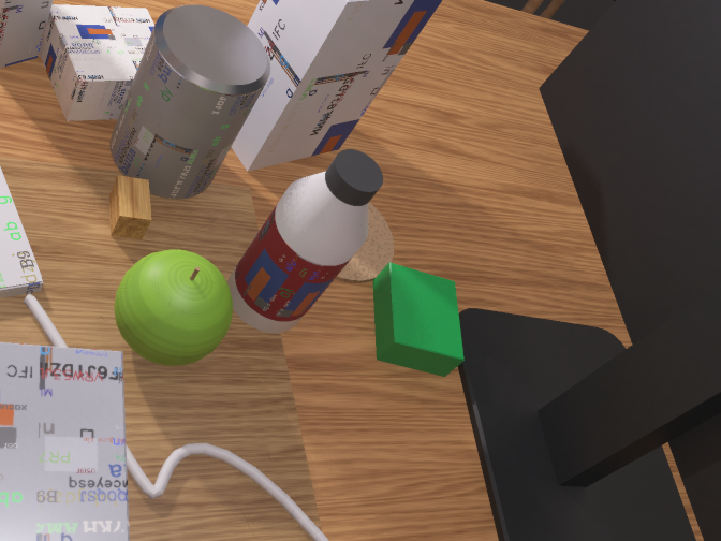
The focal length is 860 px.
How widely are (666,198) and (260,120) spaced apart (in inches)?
10.96

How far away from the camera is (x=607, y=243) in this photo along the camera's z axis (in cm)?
61.8

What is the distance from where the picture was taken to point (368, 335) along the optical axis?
0.595 m

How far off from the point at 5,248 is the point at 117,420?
0.257 meters

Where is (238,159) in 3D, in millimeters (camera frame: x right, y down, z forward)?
(-89, -81, 630)

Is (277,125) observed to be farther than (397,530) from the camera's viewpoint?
Yes

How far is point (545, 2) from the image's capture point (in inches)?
109.69

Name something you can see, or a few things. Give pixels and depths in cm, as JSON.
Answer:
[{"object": "can", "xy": [189, 100], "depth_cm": 50.4}, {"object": "block", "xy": [130, 207], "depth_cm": 53.0}, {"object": "bottle", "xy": [305, 243], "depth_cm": 48.8}]

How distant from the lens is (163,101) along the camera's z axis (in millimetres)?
511

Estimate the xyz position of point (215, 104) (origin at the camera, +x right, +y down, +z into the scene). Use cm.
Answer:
(-8.6, -9.8, 50.7)

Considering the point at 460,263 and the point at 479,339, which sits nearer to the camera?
the point at 479,339

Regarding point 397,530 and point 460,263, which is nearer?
point 397,530

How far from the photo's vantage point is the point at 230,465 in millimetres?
488

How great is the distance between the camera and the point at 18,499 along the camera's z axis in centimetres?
24.3

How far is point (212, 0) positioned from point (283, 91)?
0.193 metres

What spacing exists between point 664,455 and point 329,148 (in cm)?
34.4

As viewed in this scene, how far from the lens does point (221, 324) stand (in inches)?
18.95

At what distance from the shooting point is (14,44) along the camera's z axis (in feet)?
1.841
